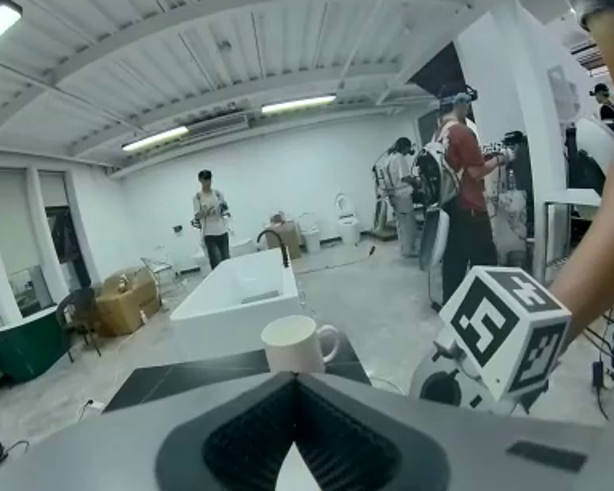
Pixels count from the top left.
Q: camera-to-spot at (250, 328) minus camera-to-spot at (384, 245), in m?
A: -3.01 m.
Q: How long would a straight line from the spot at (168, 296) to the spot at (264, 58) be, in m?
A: 3.82 m.
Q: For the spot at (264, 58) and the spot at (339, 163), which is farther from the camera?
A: The spot at (339, 163).
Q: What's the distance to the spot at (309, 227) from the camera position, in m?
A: 4.86 m.
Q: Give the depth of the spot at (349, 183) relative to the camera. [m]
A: 4.78 m.
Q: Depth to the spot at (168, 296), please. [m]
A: 3.60 m.
